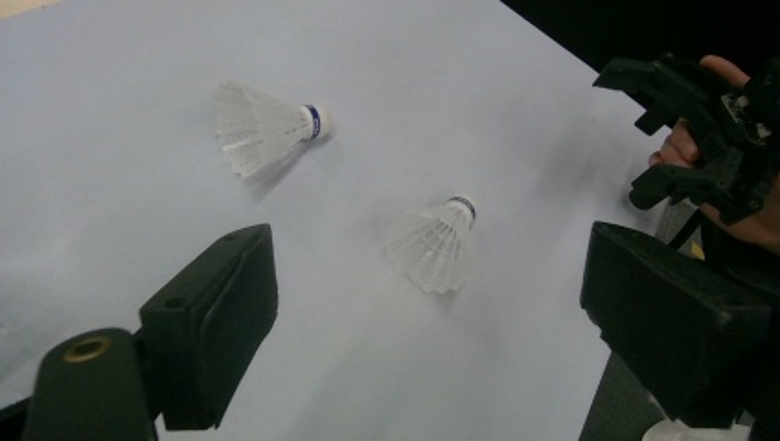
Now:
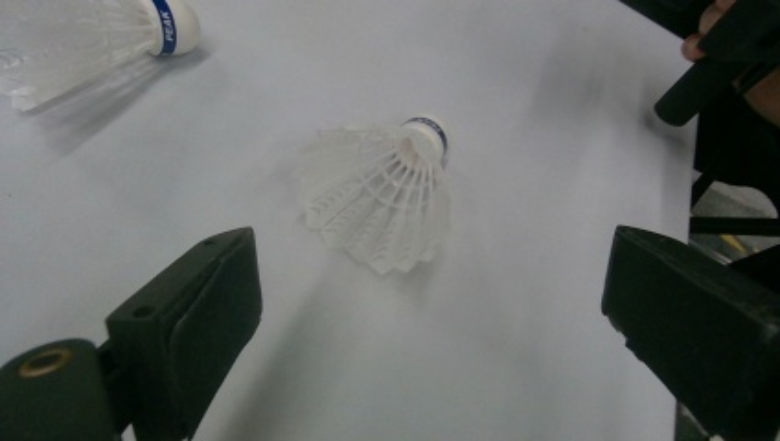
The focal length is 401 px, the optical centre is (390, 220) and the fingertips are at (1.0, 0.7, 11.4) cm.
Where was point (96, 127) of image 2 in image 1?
[272, 185]
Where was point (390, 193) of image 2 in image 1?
[436, 242]
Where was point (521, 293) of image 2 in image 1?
[510, 314]
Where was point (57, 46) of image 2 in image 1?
[257, 137]
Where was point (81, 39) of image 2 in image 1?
[270, 133]
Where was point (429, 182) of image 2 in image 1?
[461, 238]
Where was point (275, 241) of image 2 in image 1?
[366, 266]
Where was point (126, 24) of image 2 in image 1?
[294, 125]
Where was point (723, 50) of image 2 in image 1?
[650, 188]
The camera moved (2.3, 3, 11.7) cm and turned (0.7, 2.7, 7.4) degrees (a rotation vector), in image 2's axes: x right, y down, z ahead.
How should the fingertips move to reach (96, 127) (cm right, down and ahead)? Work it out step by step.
In image 1: (272, 185)
Lens distortion: small
Without the rotation = (272, 185) rotated by (-0.7, -2.7, -7.4) degrees = (248, 206)
Shift in x = 248 − 96 = 152 px
Pixels from centre = 248 − 390 = -142 px
Depth = (focal length × move right − pixels from centre × move ahead) ÷ shift = (401 × 2.3 − (-142) × 11.7) ÷ 152 = (922.3 − (-1661.4)) ÷ 152 = 2583.7 ÷ 152 = 17.0 cm
Right of the camera = (x − centre x) × depth ÷ focal length = (96 − 390) × 17.0 ÷ 401 = -12.5 cm
Down from the camera = (y − centre y) × depth ÷ focal length = (127 − 220) × 17.0 ÷ 401 = -3.9 cm
From the fingertips = (right, down, depth) − fingertips = (-12.5, -3.9, 17.0) − (1.0, 0.7, 11.4) = (-13.5, -4.6, 5.6) cm
Between the fingers? no
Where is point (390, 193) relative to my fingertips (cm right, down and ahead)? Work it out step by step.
In image 1: (436, 242)
Lens distortion: small
Without the rotation = (436, 242) rotated by (-0.7, -2.7, -7.4) degrees = (420, 242)
Shift in y = 242 − 193 = 49 px
Pixels from centre = 242 − 220 = 22 px
Depth = (focal length × move down − pixels from centre × move ahead) ÷ shift = (401 × 3 − 22 × 11.7) ÷ 49 = (1203 − 257.4) ÷ 49 = 945.6 ÷ 49 = 19.3 cm
Right of the camera = (x − centre x) × depth ÷ focal length = (390 − 390) × 19.3 ÷ 401 = 0.0 cm
Down from the camera = (y − centre y) × depth ÷ focal length = (193 − 220) × 19.3 ÷ 401 = -1.3 cm
From the fingertips = (right, down, depth) − fingertips = (0.0, -1.3, 19.3) − (1.0, 0.7, 11.4) = (-1.0, -2.0, 7.9) cm
Between the fingers? no
